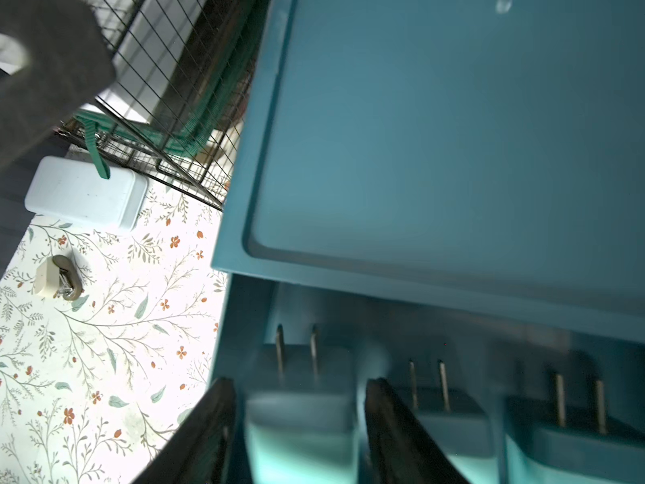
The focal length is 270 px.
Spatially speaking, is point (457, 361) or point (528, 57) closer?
point (528, 57)

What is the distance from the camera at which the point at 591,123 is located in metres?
0.083

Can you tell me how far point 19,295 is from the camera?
1.278 feet

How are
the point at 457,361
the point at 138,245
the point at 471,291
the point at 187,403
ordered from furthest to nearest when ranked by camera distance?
1. the point at 138,245
2. the point at 187,403
3. the point at 457,361
4. the point at 471,291

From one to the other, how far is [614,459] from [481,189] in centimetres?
9.9

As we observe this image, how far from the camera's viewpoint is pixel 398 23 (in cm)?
10.0

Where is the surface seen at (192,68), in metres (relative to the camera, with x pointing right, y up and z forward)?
(-0.104, 0.129, 0.207)

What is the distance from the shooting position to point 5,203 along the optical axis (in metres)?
0.403

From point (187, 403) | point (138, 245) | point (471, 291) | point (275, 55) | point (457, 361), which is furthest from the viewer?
point (138, 245)

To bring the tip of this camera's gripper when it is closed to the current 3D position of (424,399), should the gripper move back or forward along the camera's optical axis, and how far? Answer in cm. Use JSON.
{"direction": "forward", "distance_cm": 2.4}

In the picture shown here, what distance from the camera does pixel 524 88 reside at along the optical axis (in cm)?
8.8

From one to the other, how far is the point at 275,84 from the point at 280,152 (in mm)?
26

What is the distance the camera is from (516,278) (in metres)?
0.078

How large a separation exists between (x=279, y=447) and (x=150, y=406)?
0.331 meters

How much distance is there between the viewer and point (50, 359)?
0.355 m

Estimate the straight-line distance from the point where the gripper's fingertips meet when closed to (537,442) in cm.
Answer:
8.7

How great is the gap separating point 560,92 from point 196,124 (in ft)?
0.798

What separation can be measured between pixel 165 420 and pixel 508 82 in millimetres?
409

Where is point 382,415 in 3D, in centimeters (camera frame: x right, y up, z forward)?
(1.8, -4.9, 8.5)

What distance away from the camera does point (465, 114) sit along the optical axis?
0.090 m

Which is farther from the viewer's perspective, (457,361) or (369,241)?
(457,361)

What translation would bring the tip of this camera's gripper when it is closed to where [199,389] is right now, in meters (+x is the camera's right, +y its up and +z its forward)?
(-0.139, -0.112, 0.214)

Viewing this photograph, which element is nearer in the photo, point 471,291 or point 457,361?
point 471,291

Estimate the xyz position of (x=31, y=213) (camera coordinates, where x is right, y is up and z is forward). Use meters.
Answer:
(-0.503, 0.045, 0.432)

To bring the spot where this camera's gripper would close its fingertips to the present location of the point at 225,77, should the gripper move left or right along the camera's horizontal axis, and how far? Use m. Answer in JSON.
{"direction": "left", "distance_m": 0.084}

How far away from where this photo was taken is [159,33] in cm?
17.9

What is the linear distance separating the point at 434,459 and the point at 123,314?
411mm
